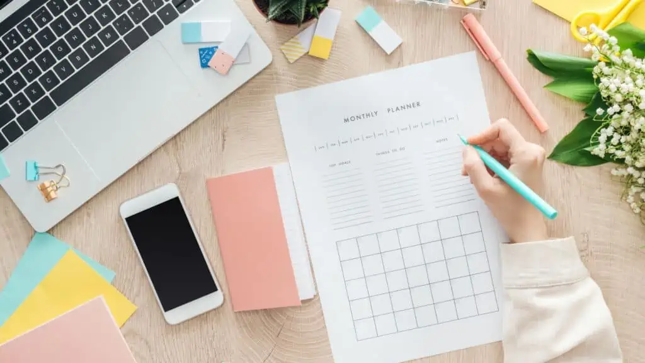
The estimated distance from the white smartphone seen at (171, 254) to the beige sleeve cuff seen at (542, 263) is 38.5 cm.
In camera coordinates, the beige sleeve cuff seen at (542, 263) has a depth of 74.5 cm.
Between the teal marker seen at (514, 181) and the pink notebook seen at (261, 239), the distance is 26.7 cm.
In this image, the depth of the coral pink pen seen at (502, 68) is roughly 76.5 cm.
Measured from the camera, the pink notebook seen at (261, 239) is 76.9 cm away.
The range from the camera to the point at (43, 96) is 74.2 cm.
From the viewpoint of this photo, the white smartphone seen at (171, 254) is 76.5 cm away.
